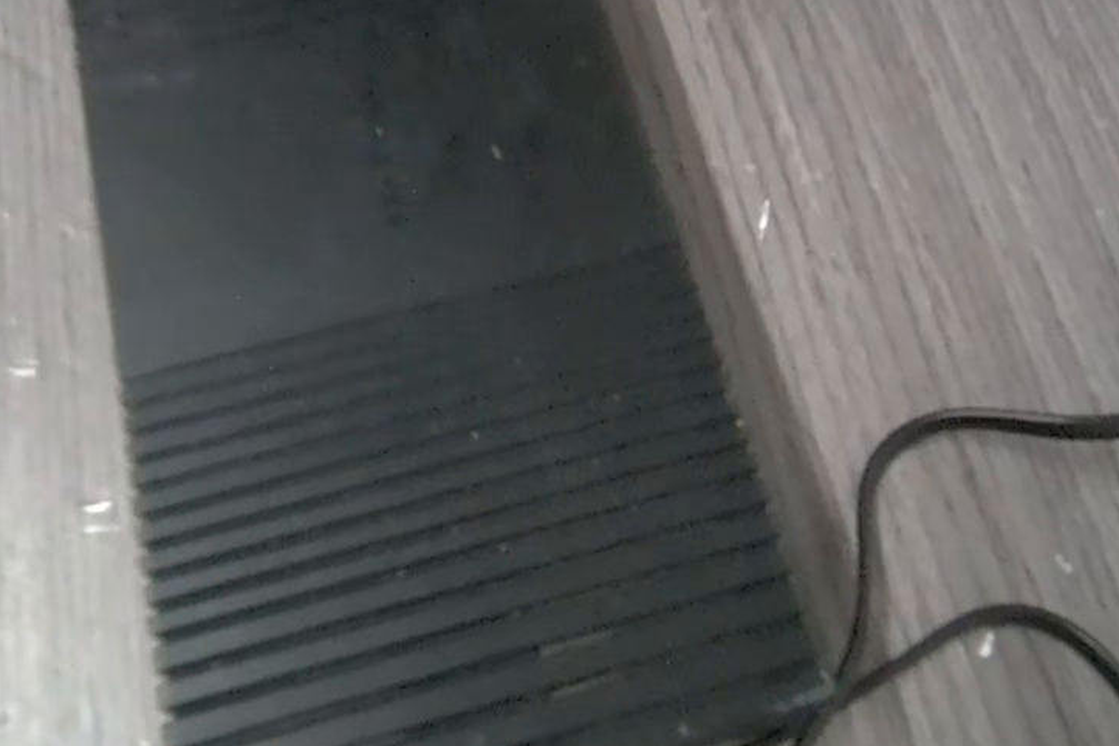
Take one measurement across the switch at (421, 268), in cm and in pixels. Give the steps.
Real span ≈ 6.6 cm
Opposite edges: (111, 323), (680, 224)
Span in pixels = √((680 - 111)² + (323 - 224)²) = 578 px
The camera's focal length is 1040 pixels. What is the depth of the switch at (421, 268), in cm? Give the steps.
Distance = focal length × real span / span in pixels = 1040 × 6.6 / 578 = 11.9 cm
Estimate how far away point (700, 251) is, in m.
0.151
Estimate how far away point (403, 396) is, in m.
0.115
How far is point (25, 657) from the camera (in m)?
0.130
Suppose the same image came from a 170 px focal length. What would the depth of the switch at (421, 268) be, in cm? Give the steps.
Distance = focal length × real span / span in pixels = 170 × 6.6 / 578 = 1.9 cm
